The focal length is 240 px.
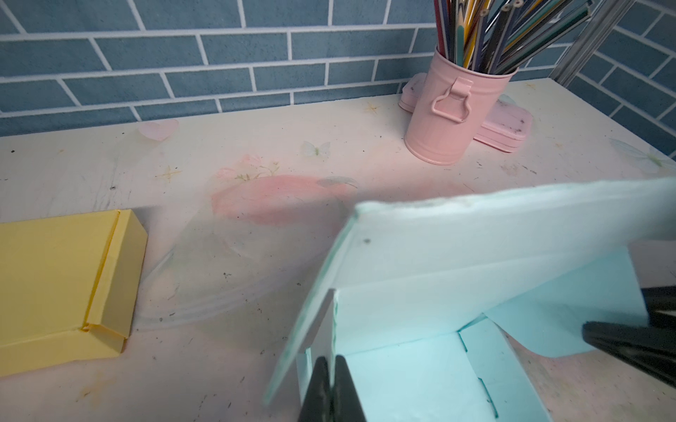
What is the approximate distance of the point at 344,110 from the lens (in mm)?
409

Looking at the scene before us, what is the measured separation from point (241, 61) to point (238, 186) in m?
0.204

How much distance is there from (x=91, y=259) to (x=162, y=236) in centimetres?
6.9

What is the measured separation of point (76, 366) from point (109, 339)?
4.3 centimetres

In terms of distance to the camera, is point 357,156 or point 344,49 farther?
point 344,49

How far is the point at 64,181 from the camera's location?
0.289m

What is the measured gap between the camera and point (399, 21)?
389mm

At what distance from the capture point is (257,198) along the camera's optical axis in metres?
0.294

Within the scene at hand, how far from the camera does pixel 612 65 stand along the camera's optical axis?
1.680ft

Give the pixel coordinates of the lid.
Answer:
[475, 234]

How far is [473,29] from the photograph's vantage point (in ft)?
0.831

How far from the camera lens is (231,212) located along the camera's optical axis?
0.281 metres

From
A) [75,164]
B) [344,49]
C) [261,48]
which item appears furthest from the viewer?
[344,49]

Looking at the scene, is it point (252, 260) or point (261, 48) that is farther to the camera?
point (261, 48)

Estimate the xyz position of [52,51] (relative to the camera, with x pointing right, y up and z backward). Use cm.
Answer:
(-34.8, 21.3, -30.0)

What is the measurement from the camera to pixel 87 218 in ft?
0.691

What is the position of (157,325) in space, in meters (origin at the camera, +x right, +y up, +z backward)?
(-0.152, -0.078, -0.210)

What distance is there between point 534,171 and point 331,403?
446mm
